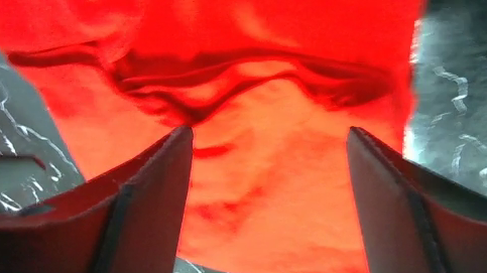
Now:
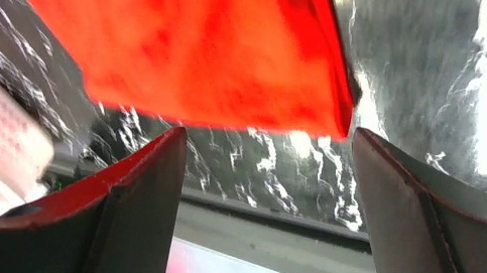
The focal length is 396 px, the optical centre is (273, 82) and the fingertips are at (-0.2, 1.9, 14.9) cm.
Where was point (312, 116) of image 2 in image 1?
out of view
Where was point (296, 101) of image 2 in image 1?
[349, 262]
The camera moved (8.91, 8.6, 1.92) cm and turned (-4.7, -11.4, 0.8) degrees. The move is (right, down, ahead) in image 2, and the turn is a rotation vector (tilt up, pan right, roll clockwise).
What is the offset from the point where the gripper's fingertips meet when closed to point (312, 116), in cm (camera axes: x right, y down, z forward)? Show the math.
In image 1: out of view, so can't triangulate
Depth by eye ~ 23.4 cm
Right of the camera = (x - centre x) * depth / focal length = (312 - 273) * 23.4 / 396 = 2.3 cm
Down from the camera = (y - centre y) * depth / focal length = (116 - 82) * 23.4 / 396 = 2.0 cm
From the fingertips = (right, down, depth) - fingertips = (2.3, 2.0, 23.4) - (-0.2, 1.9, 14.9) = (2.5, 0.1, 8.5) cm
Between the fingers? no
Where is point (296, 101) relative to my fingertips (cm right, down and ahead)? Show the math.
In image 1: (349, 262)
Lens distortion: small
With the camera's turn undone = (349, 262) rotated by (4.7, 11.4, -0.8) degrees = (433, 232)
Shift in x = 433 - 296 = 137 px
Pixels from centre = 433 - 273 = 160 px
Depth = (focal length * move right - pixels from centre * move ahead) / shift = (396 * 8.91 - 160 * 1.92) / 137 = (3528.36 - 307.2) / 137 = 3221.16 / 137 = 23.5 cm
Right of the camera = (x - centre x) * depth / focal length = (296 - 273) * 23.5 / 396 = 1.4 cm
Down from the camera = (y - centre y) * depth / focal length = (101 - 82) * 23.5 / 396 = 1.1 cm
From the fingertips = (right, down, depth) - fingertips = (1.4, 1.1, 23.5) - (-0.2, 1.9, 14.9) = (1.6, -0.8, 8.6) cm
Between the fingers? no
